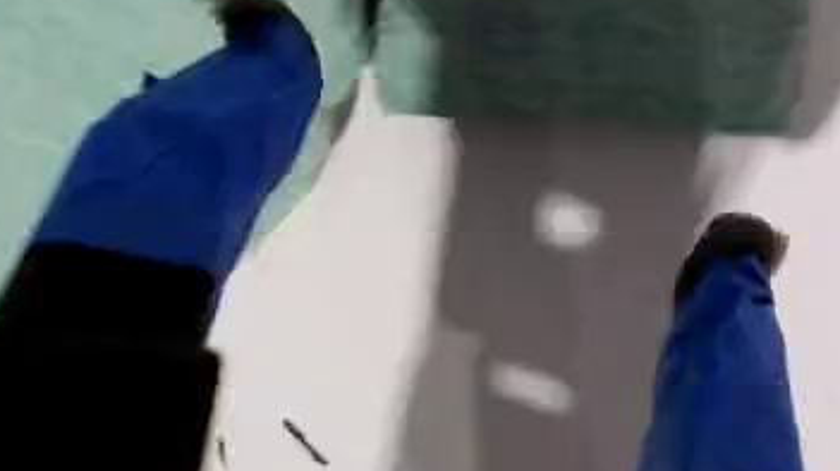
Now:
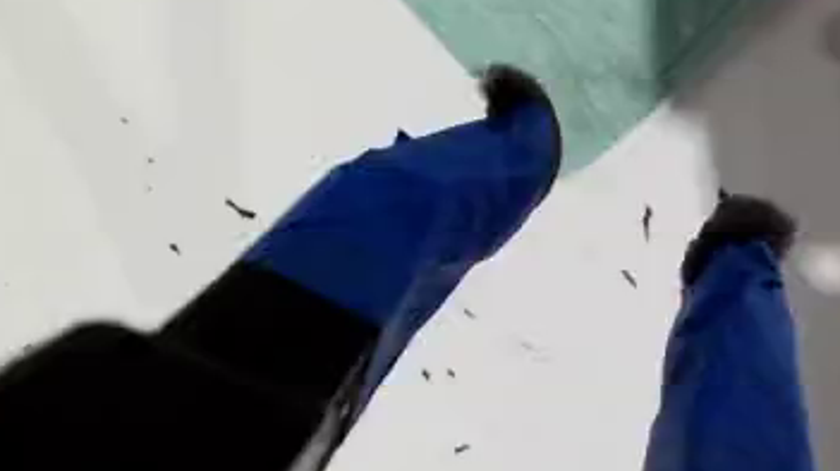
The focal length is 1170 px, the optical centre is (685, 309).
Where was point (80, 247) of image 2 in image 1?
out of view
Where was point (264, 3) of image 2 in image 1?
out of view
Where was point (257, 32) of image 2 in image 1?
out of view
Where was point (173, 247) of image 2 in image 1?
out of view
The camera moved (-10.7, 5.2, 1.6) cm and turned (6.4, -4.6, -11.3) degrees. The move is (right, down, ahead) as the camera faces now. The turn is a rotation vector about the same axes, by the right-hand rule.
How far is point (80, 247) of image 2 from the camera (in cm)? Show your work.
Match in image 1: out of view, so can't triangulate
Depth by eye ≈ 33.1 cm
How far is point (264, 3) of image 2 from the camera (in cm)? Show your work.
Match in image 1: out of view, so can't triangulate
Depth by eye ≈ 28.6 cm
